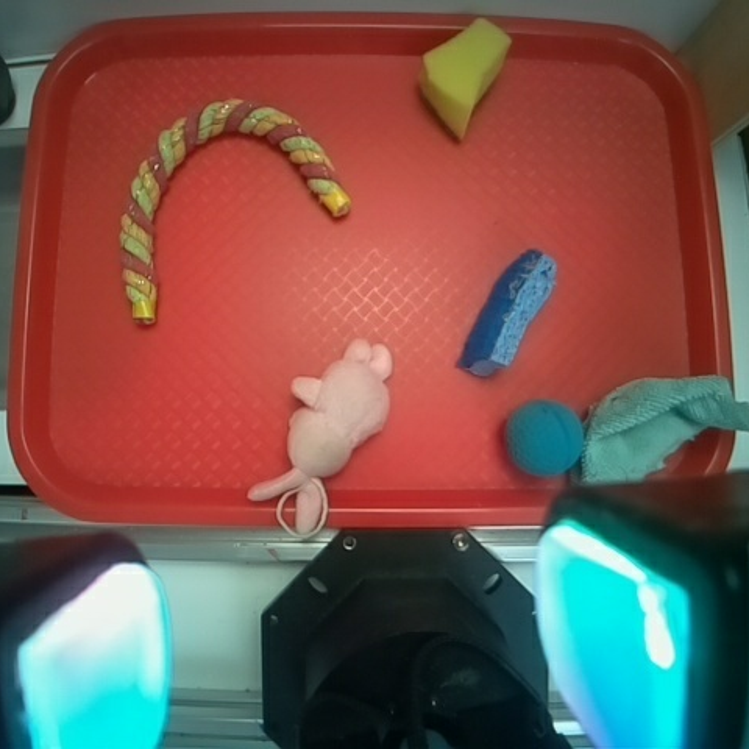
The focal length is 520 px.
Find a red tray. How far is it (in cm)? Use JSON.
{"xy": [117, 470], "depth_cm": 28.4}
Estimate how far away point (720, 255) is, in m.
0.29
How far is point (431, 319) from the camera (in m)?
0.30
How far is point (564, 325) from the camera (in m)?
0.30
